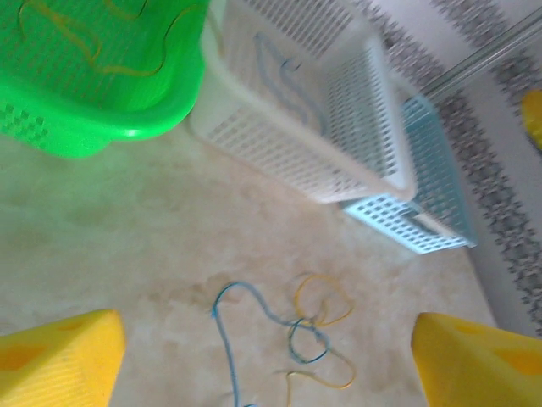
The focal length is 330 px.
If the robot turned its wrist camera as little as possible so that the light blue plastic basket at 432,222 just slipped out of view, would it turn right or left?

left

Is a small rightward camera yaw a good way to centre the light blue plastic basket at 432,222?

yes

